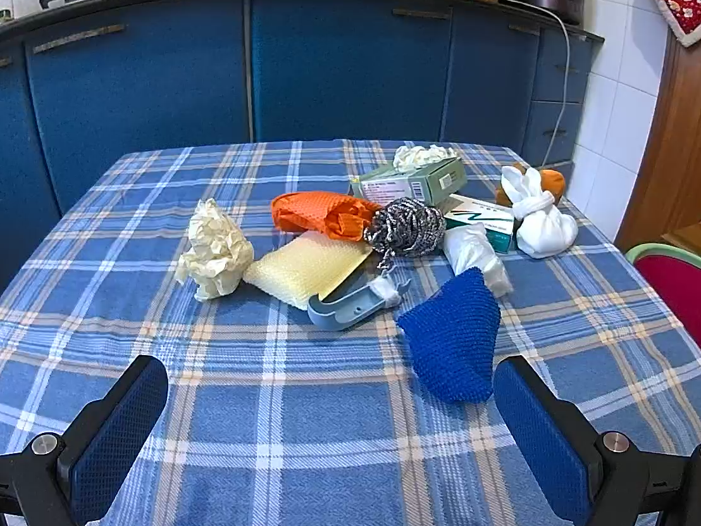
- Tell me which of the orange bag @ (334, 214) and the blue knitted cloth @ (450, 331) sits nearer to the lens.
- the blue knitted cloth
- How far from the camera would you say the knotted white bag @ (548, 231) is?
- around 28.7 centimetres
